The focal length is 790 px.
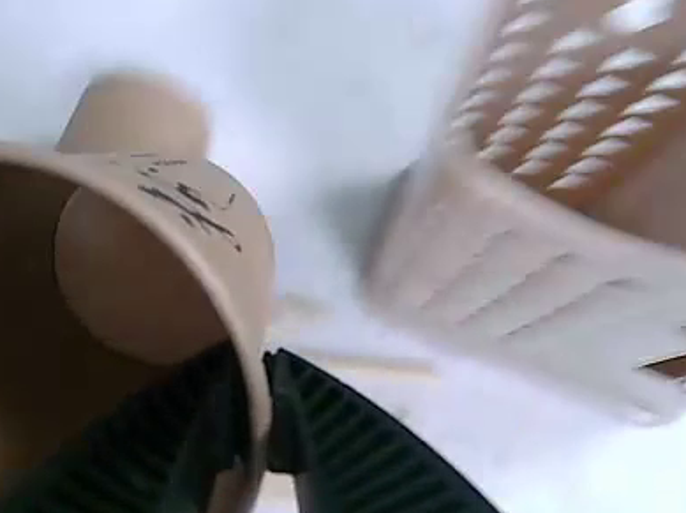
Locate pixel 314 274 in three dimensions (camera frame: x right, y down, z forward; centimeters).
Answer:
(-1.2, 0.7, 32.5)

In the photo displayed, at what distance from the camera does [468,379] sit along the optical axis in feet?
1.046

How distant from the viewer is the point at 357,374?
0.315 m

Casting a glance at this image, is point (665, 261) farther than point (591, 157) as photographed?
No

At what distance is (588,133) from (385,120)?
3.99 inches

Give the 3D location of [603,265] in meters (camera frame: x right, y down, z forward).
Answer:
(0.059, 0.002, 0.186)

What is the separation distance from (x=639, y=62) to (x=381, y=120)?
0.135 metres

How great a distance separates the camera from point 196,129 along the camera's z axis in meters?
0.310

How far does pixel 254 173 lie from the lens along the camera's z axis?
0.334 meters

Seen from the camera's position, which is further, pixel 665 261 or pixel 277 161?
pixel 277 161

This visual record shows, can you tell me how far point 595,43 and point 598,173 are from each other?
0.235ft

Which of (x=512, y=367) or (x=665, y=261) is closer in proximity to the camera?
(x=665, y=261)

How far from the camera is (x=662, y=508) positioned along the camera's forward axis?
0.312 meters

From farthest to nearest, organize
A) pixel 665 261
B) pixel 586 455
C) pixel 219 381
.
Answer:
pixel 586 455
pixel 665 261
pixel 219 381

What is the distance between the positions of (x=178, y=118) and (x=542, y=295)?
153 millimetres

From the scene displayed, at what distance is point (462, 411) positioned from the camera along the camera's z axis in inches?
12.42

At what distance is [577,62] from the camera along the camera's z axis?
0.234 meters

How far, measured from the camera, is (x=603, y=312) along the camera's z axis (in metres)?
0.218

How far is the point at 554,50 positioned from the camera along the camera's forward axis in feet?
0.759

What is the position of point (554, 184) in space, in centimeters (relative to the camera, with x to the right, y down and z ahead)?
(7.9, -2.7, 30.4)

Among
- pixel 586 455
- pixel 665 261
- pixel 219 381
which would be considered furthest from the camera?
pixel 586 455
